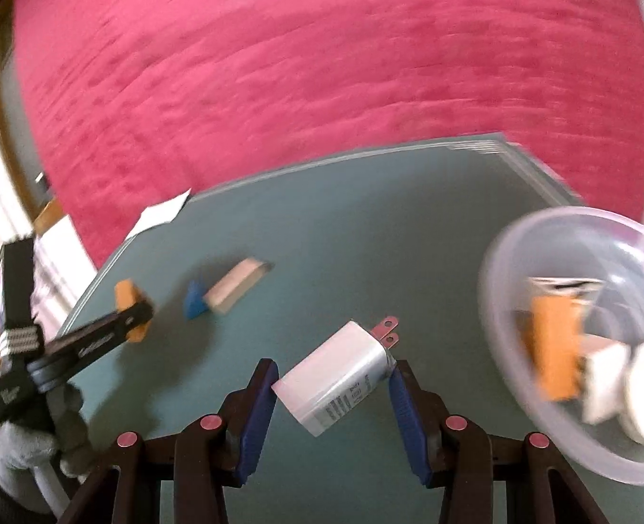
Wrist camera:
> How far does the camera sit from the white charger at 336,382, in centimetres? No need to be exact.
Depth: 10 cm.
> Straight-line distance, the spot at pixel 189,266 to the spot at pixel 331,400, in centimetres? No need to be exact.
Somewhere around 30 cm.
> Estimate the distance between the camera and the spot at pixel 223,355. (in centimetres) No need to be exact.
Its depth is about 21 cm.
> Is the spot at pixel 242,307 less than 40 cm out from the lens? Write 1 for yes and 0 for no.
1
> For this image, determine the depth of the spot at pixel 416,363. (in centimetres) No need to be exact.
I'd estimate 17 cm.
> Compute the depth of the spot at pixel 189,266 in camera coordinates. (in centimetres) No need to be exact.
34 cm or so.
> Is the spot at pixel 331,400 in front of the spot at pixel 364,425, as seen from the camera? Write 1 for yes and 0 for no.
1
